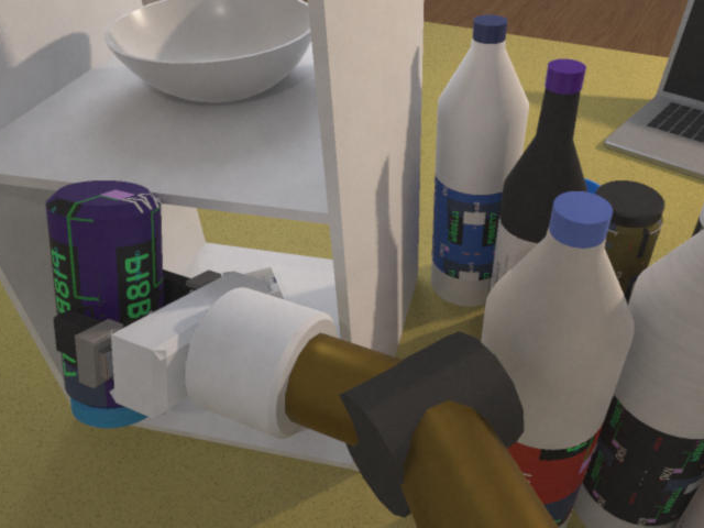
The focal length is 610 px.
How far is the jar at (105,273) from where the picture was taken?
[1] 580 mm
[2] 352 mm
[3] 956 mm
2
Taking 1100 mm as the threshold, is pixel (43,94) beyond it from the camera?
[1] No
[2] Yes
1
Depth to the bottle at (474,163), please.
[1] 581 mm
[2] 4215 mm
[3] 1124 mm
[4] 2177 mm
1
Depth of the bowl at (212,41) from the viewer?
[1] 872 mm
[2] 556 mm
2
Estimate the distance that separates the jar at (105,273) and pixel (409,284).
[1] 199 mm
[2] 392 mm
2
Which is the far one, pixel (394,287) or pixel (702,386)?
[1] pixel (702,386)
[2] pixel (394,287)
2
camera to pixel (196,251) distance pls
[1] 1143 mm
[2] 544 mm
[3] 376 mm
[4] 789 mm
4
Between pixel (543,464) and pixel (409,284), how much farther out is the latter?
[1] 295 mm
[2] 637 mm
1
